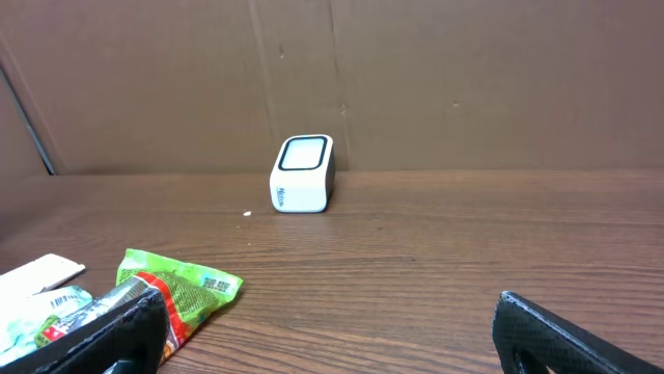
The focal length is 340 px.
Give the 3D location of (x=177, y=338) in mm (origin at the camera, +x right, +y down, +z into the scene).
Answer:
(-144, 145, 318)

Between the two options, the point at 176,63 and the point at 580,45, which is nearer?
the point at 580,45

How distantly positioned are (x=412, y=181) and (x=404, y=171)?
0.045 meters

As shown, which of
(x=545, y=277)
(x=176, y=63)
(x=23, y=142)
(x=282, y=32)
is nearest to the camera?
(x=545, y=277)

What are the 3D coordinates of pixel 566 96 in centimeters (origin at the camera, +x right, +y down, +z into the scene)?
(36.2, -13.6, 50.8)

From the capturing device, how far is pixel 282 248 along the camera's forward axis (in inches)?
17.79

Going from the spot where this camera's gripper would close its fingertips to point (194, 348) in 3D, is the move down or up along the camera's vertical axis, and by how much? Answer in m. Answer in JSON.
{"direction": "down", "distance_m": 0.121}

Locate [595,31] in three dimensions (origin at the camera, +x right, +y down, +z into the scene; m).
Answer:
(0.370, -0.214, 0.464)

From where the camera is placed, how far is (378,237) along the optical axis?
0.449 meters

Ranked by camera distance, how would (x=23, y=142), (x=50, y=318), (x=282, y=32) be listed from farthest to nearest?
(x=23, y=142) → (x=282, y=32) → (x=50, y=318)

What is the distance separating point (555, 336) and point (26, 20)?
1048mm

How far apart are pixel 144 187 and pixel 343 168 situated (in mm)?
435

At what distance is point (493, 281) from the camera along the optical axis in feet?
1.150

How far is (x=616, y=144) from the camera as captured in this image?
517 mm

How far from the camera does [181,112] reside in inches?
28.41

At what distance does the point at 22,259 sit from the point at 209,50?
18.20 inches

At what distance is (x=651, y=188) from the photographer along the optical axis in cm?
47.0

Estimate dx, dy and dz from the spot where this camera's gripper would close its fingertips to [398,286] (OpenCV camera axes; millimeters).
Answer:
(75, 73, 267)

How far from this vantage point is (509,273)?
1.171 ft

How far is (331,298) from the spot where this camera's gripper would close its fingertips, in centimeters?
27.7

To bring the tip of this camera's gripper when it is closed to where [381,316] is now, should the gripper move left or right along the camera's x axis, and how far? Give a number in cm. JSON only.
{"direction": "right", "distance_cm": 5.1}

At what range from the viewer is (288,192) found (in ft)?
1.703

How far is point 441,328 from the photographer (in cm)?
30.6

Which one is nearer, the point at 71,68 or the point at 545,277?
the point at 545,277

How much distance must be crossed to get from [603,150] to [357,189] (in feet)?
1.291

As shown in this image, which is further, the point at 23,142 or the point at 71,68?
the point at 23,142

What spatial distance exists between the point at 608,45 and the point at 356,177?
0.420 m
